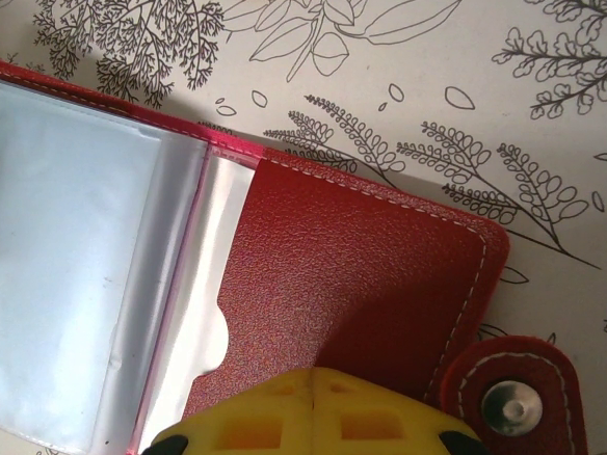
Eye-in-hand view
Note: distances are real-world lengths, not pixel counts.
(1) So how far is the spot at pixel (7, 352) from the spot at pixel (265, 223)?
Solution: ~81mm
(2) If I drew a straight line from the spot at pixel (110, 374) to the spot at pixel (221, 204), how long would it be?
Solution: ~53mm
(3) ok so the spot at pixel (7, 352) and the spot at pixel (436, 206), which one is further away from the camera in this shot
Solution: The spot at pixel (7, 352)
